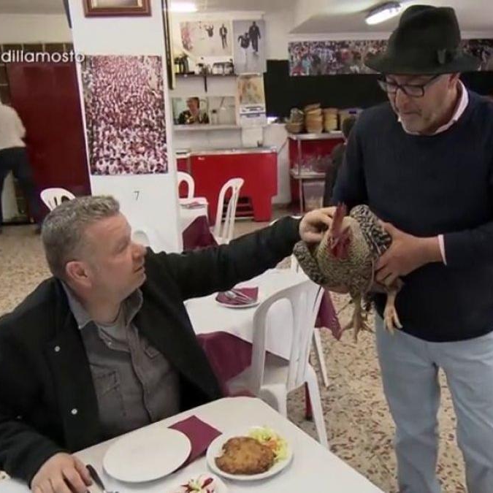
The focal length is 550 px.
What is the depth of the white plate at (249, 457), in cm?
103.2
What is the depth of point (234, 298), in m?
2.084
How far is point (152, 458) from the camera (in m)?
1.057
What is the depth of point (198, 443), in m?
1.120
